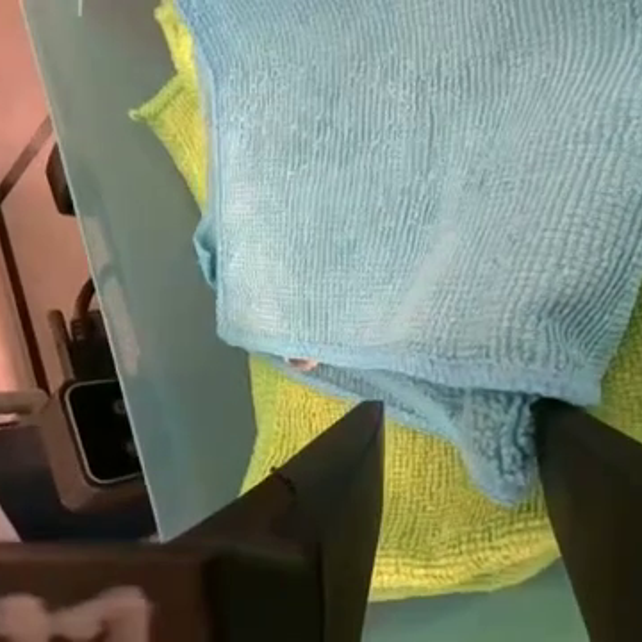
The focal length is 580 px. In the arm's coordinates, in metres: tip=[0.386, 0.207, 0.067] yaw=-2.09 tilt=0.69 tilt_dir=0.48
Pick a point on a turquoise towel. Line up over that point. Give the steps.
Turquoise towel: at (455, 179)
Where the gripper would land: (467, 420)
Gap right in the image ≈ -0.012 m
Gap up in the image ≈ 0.051 m
Image right, in the arm's axes = (cos(yaw), sin(yaw)) = (cos(-2.09), sin(-2.09)) = (-0.496, -0.868)
Image up, in the arm's axes = (-sin(yaw), cos(yaw)) = (0.868, -0.496)
Move = gap right × image right + gap up × image up = -0.012 × (-0.496, -0.868) + 0.051 × (0.868, -0.496) = (0.050, -0.015) m
New position = tip + move = (0.386, 0.207) + (0.050, -0.015) = (0.436, 0.192) m
Distance to move = √(0.050² + (-0.015)²) = 0.052 m
Lined up already (within 0.02 m)? 0.052 ≥ 0.02, so no
